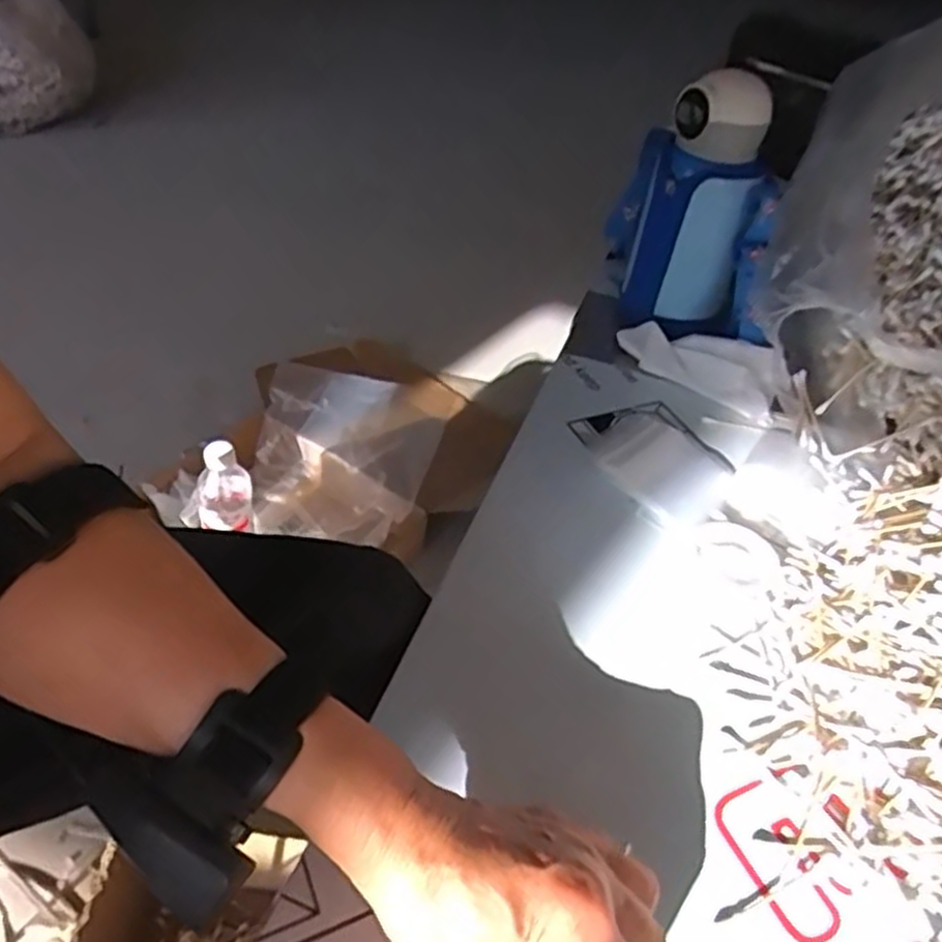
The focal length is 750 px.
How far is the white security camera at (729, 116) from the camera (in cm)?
60.3
